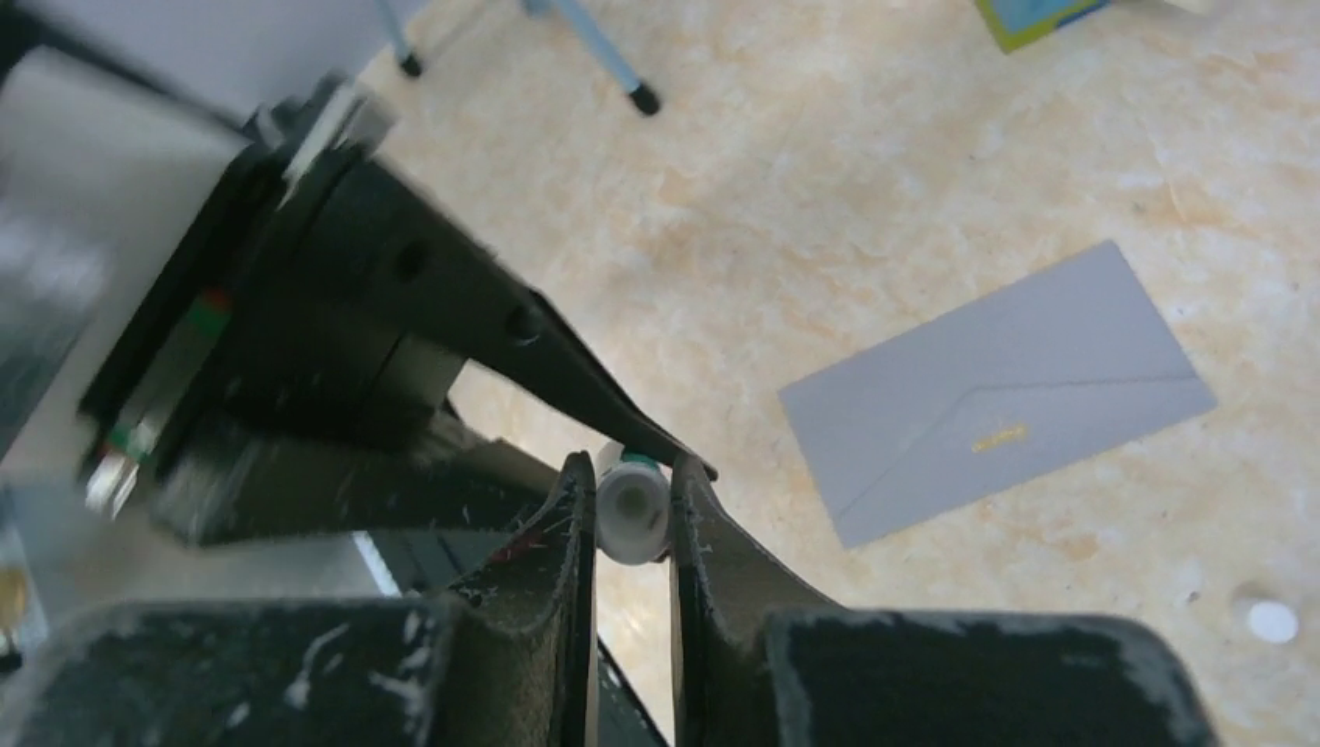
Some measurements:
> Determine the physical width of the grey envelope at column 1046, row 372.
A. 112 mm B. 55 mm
A
